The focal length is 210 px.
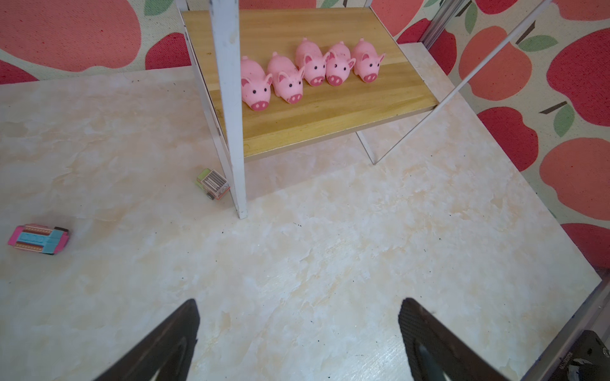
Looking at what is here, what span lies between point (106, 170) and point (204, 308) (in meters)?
0.239

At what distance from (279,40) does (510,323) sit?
571mm

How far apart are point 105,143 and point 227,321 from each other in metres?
0.313

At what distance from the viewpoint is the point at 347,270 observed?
0.344 meters

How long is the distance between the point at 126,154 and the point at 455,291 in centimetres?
58.7

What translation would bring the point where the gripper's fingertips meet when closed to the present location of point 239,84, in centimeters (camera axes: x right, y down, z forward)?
(-3.4, -10.4, 2.6)

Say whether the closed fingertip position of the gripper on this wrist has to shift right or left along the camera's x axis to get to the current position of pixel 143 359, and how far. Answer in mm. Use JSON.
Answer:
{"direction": "left", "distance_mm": 46}

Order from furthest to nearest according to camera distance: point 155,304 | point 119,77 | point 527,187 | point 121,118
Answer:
point 527,187, point 119,77, point 121,118, point 155,304

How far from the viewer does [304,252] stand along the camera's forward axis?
1.112 feet

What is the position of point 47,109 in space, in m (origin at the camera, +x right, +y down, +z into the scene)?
(-0.394, -0.112, 0.331)

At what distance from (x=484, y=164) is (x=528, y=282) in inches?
9.77

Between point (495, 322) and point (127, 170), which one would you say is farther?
point (495, 322)

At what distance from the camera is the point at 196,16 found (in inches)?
9.91

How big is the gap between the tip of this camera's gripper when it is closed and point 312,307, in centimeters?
24.6

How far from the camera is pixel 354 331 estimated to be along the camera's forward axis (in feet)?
1.024

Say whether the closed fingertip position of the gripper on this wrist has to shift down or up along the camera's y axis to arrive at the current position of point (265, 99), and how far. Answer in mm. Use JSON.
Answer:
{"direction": "up", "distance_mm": 130}

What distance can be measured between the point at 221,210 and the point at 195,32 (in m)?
0.220

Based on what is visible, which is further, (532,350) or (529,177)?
(529,177)

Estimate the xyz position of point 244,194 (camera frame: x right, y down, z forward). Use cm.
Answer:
(-6.8, 0.9, 25.8)

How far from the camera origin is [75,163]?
31.1cm

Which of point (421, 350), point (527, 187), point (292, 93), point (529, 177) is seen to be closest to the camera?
point (421, 350)

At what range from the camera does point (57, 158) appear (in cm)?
30.8

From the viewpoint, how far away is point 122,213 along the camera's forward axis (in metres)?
0.301

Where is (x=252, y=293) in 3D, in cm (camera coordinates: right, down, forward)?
(-6.8, 14.2, 30.1)

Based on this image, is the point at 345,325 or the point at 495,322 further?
the point at 495,322

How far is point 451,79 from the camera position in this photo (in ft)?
2.220

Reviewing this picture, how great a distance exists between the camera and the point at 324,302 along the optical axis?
1.042ft
